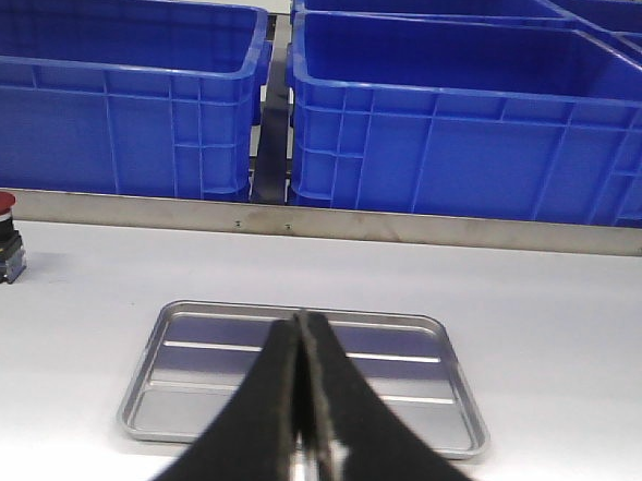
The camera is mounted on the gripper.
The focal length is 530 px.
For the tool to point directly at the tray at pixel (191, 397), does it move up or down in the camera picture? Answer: Head down to aim at the tray at pixel (191, 397).
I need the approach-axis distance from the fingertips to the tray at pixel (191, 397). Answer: 190 millimeters.
